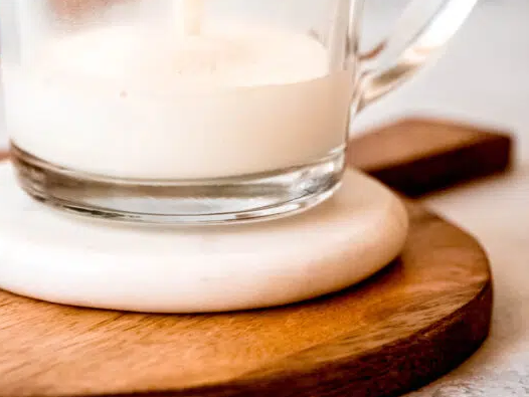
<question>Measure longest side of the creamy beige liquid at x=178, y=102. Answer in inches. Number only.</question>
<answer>2.6</answer>
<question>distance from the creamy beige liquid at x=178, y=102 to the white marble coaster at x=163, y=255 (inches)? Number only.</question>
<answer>1.2</answer>
